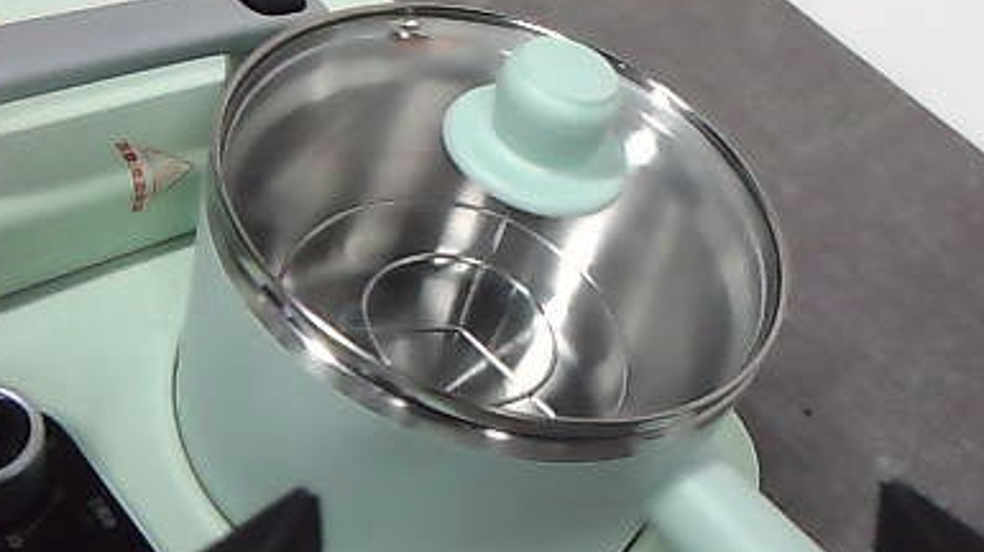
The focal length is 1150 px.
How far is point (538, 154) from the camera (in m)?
0.281
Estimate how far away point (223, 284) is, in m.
0.271
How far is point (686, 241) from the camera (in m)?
0.346
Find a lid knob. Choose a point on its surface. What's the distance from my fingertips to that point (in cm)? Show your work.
Where the fingertips would meet: pixel (607, 525), depth ≈ 12.3 cm
Lid knob: pixel (530, 136), depth ≈ 27.8 cm
Forward = object depth − fingertip depth = 27.8 − 12.3 = 15.5 cm
Right of the fingertips ≈ -1.7 cm
Down from the fingertips ≈ -5.7 cm
Distance = √(forward² + right² + down²) = √(15.5² + (-1.7)² + (-5.7)²) = 16.6 cm
